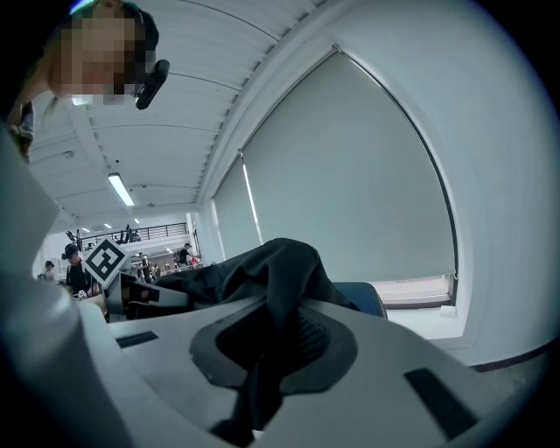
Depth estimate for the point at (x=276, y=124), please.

~122.9 centimeters

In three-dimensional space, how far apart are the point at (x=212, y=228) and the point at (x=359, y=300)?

~328.0 centimeters

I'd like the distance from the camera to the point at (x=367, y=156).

~69.8 centimeters

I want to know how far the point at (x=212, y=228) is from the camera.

~305.8 centimeters

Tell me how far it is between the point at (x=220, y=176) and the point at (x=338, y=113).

~224.3 centimeters

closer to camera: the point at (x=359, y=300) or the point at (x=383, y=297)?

the point at (x=359, y=300)

